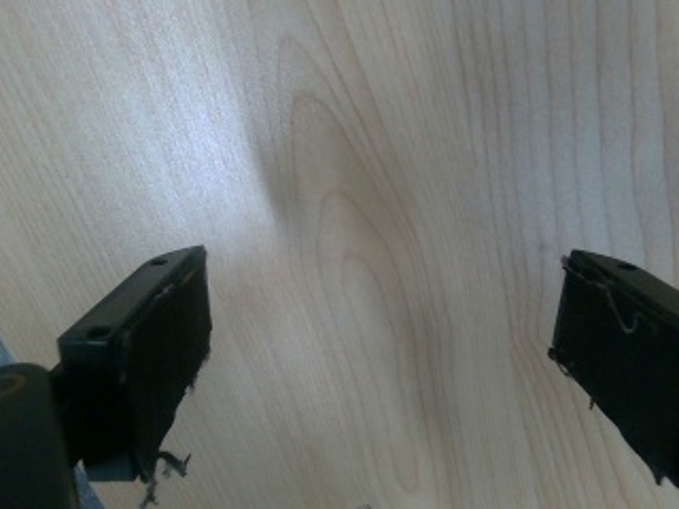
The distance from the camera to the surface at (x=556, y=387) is 6.6 in.
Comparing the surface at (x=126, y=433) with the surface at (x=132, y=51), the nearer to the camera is the surface at (x=126, y=433).
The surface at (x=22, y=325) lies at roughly 6.1 in from the camera.
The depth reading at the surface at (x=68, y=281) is 5.9 in.
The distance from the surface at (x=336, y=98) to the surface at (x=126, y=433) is 4.0 in.
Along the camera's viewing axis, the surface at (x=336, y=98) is 5.3 in out.
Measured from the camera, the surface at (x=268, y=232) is 5.8 in away.
